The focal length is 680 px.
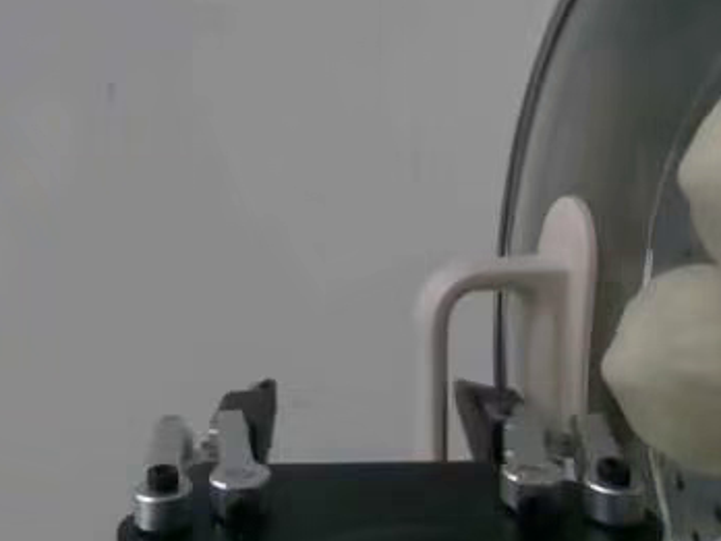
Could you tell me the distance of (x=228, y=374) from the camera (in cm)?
49.2

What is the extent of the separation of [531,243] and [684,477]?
121 millimetres

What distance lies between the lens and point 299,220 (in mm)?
491

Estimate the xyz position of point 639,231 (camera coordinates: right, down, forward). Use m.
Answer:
(0.124, -0.018, 0.309)

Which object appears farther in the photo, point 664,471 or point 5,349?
point 5,349

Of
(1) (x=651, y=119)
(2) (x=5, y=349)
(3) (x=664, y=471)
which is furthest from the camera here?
(2) (x=5, y=349)

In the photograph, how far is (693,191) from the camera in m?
0.21

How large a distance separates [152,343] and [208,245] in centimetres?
8.1

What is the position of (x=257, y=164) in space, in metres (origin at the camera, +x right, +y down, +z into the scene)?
(-0.074, -0.076, 0.486)

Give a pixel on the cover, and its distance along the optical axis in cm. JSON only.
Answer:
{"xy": [541, 162], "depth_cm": 30.1}

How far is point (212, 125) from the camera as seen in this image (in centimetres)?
48.2

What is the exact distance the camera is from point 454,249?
50.2cm

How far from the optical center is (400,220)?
497 mm

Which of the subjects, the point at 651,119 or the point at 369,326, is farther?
the point at 369,326

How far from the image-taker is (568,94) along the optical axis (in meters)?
0.28

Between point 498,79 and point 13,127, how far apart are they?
1.151 ft

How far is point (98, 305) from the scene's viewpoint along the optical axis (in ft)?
1.58

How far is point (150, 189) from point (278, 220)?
3.73 inches
